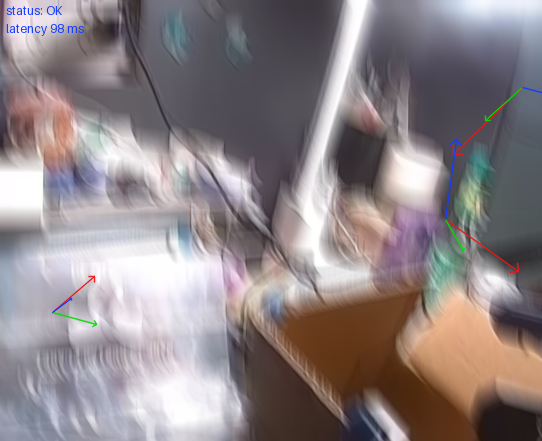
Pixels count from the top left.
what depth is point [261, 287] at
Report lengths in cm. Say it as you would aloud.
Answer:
Fifty-four centimetres.
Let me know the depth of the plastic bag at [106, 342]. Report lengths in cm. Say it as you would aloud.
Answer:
Thirty-seven centimetres.
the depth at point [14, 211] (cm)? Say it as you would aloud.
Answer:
Thirty-two centimetres.
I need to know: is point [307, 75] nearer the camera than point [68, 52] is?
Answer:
No.
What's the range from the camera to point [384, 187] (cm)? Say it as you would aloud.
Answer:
Sixty-seven centimetres.
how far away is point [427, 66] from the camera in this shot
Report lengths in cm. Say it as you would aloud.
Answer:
Sixty-nine centimetres.
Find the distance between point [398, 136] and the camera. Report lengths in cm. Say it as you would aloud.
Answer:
Seventy-one centimetres.
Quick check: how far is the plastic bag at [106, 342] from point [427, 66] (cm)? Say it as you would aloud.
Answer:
Sixty-two centimetres.
